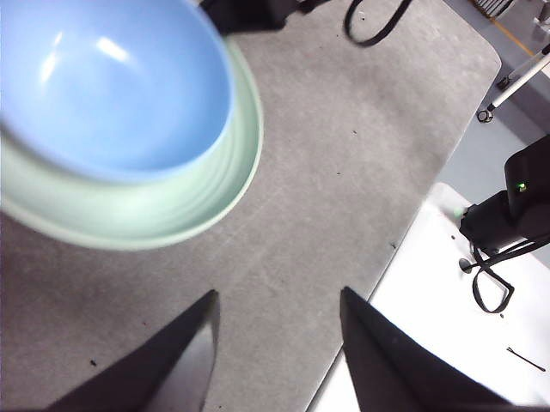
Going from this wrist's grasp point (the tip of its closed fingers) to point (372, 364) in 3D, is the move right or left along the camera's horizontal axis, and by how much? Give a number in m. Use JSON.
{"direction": "right", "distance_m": 0.020}

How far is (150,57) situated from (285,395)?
282mm

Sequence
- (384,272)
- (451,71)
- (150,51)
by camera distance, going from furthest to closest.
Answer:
(451,71), (384,272), (150,51)

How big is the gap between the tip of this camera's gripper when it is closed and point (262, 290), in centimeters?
24.1

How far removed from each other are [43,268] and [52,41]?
0.160 m

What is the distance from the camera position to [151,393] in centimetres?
7.2

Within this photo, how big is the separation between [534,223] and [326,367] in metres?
0.265

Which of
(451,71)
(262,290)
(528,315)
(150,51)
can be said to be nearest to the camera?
(150,51)

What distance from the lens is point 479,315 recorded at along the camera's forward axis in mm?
450

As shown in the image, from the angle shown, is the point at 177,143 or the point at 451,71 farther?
the point at 451,71

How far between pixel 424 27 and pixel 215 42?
603mm

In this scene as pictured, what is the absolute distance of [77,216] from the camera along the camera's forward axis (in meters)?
0.250

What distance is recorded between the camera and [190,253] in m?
0.346

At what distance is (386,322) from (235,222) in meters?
0.291

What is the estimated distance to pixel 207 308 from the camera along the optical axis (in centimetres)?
10.4

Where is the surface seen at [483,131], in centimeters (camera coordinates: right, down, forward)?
(105.9, -39.3, 205.8)

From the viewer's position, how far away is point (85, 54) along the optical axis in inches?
10.22

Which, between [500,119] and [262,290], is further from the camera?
[500,119]

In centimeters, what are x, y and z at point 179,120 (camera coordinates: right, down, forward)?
(-7.4, -6.2, 28.2)

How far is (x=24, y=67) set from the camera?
0.794ft

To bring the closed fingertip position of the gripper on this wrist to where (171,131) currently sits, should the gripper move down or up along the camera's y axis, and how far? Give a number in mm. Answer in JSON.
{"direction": "up", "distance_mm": 84}

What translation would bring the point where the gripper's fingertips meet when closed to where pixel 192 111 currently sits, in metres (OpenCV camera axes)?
(-0.065, -0.099, 0.159)

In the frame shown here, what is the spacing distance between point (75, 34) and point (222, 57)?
0.095 metres

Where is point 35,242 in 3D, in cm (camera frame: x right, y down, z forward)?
(-18.6, 2.7, 29.7)

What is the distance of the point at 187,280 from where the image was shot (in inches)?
13.15

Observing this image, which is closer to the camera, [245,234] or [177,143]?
[177,143]

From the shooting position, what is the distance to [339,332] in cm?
37.0
